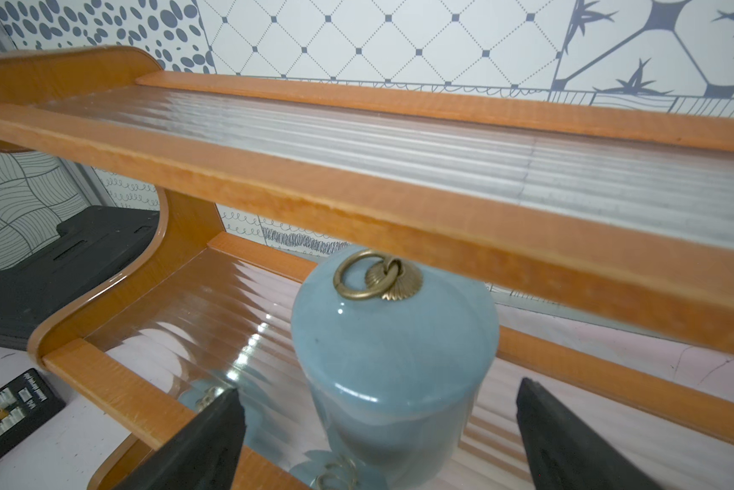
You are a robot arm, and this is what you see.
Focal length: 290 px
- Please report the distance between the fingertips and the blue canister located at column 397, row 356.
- Approx. 1.8 centimeters
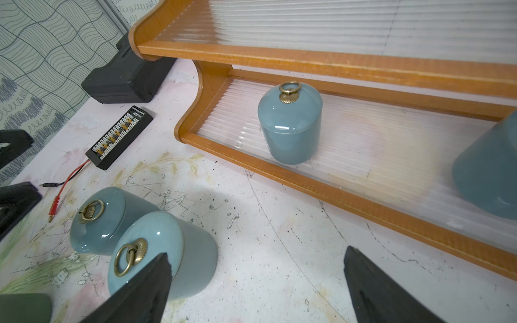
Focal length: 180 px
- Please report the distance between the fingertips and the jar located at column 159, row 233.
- Approx. 12.8 centimeters
